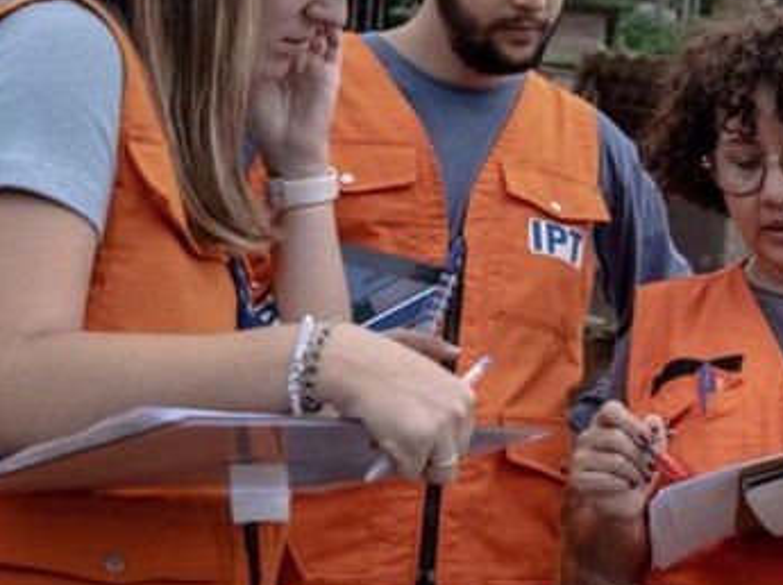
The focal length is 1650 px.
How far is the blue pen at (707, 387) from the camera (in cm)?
214.3
